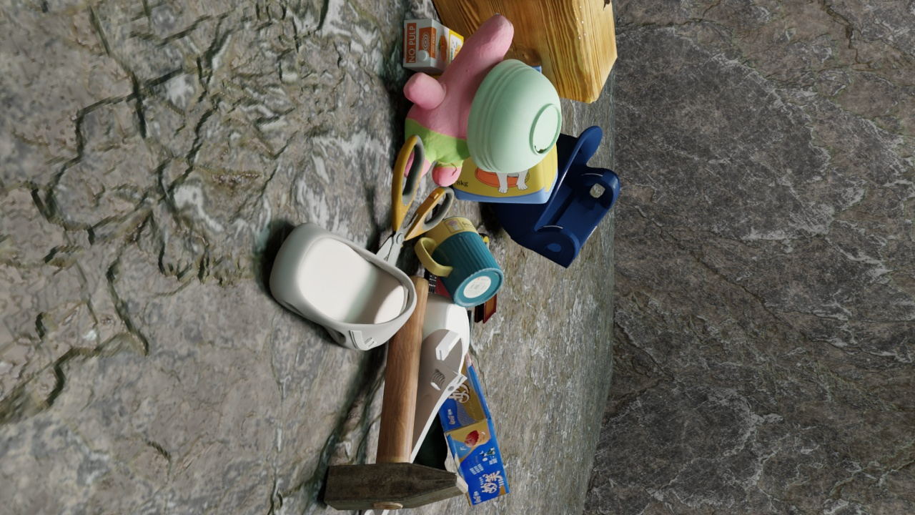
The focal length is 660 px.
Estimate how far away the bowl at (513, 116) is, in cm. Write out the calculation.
Opposite edges: (513, 59), (513, 173)
Real span across the line of sight ≈ 14.9 cm
Span in the image = 173 - 59 = 114 px
Depth = focal length × real span / span in the image = 660 × 14.9 / 114 = 86.3 cm
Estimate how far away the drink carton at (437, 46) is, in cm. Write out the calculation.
Opposite edges: (403, 41), (464, 41)
Real span across the line of sight ≈ 8.2 cm
Span in the image = 464 - 403 = 61 px
Depth = focal length × real span / span in the image = 660 × 8.2 / 61 = 88.7 cm
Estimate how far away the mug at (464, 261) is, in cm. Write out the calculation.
Opposite edges: (433, 227), (492, 297)
Real span across the line of sight ≈ 12.8 cm
Span in the image = √((492 - 433)² + (297 - 227)²) = 92 px
Depth = focal length × real span / span in the image = 660 × 12.8 / 92 = 91.8 cm
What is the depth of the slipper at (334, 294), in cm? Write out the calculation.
Opposite edges: (280, 246), (401, 327)
Real span across the line of sight ≈ 15.7 cm
Span in the image = √((401 - 280)² + (327 - 246)²) = 146 px
Depth = focal length × real span / span in the image = 660 × 15.7 / 146 = 71.0 cm
